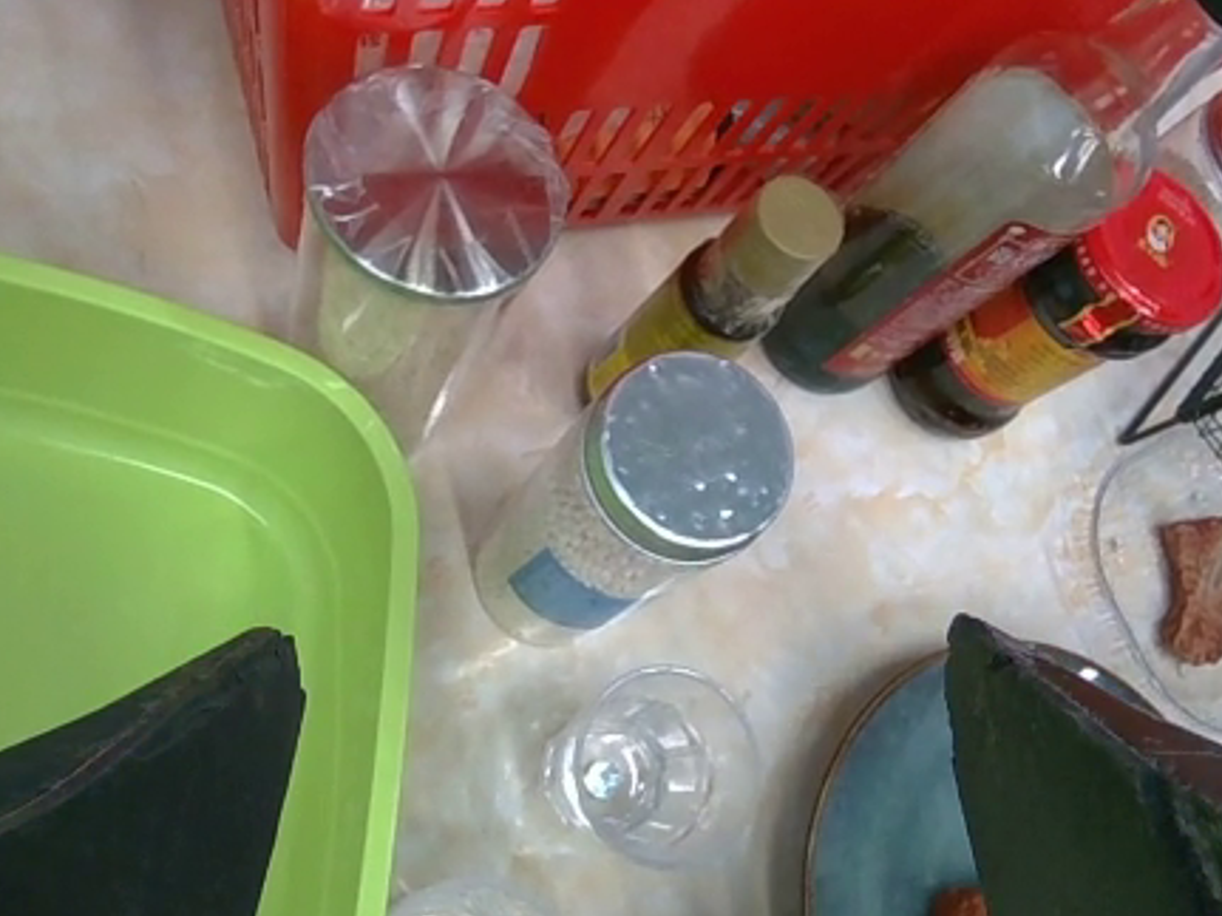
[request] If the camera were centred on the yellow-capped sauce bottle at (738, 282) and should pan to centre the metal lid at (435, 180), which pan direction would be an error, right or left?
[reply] right
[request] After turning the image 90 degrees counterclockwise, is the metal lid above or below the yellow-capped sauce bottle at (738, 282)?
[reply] below
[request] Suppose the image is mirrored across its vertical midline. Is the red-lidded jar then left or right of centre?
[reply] left
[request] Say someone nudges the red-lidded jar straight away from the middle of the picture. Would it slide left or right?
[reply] right
